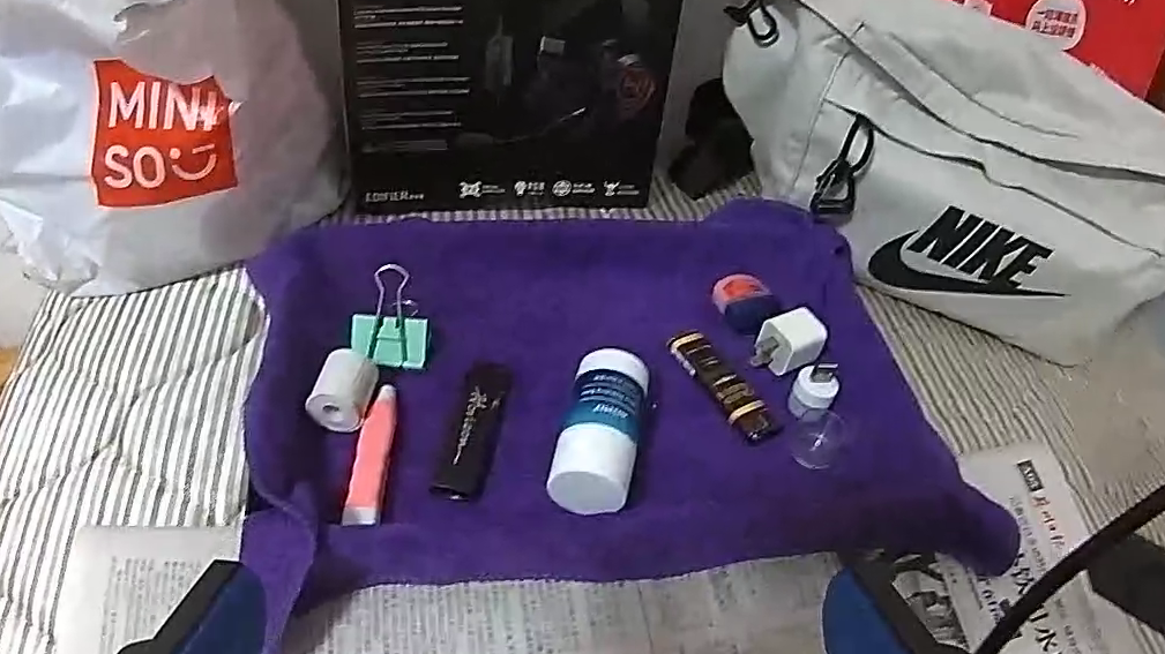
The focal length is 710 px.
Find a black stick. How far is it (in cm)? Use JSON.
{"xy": [473, 430], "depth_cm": 33.8}
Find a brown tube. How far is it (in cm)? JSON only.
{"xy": [725, 386], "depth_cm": 36.7}
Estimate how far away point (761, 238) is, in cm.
43.0
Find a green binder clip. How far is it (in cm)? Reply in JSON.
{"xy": [390, 338], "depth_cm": 37.1}
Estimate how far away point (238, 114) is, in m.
0.324
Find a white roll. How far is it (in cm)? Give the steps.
Position in the image: (341, 390)
Opposite edges: (325, 428), (361, 353)
Span in pixels = sqrt((361 - 325)^2 + (428 - 353)^2) = 83 px
Physical span ≈ 4.1 cm
Distance = focal length * physical span / span in pixels = 710 * 4.1 / 83 = 35.1 cm
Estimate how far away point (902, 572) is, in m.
0.309
